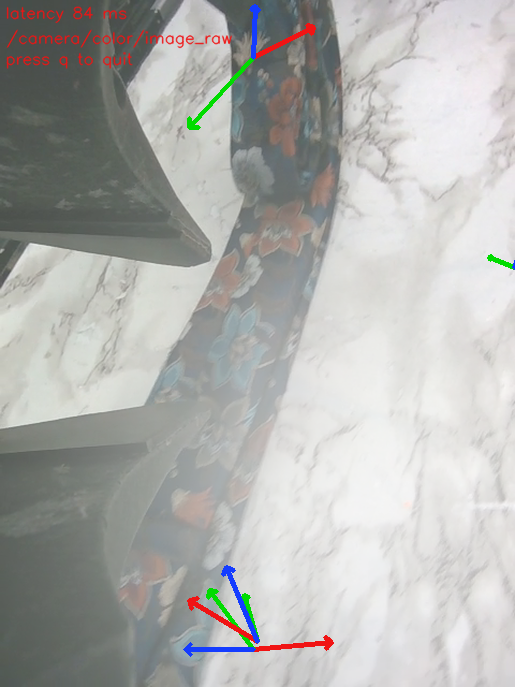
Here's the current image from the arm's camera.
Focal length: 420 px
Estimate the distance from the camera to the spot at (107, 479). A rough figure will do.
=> about 0.06 meters
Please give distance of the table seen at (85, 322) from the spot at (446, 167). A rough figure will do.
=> about 0.21 meters
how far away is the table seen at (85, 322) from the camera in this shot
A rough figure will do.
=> about 0.24 meters
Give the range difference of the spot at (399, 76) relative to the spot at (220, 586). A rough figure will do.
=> about 0.09 meters
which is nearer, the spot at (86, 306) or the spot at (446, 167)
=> the spot at (446, 167)
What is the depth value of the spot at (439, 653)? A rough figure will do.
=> about 0.14 meters
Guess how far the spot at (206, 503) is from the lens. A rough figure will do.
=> about 0.16 meters
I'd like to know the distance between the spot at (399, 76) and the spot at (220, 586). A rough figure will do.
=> about 0.28 meters
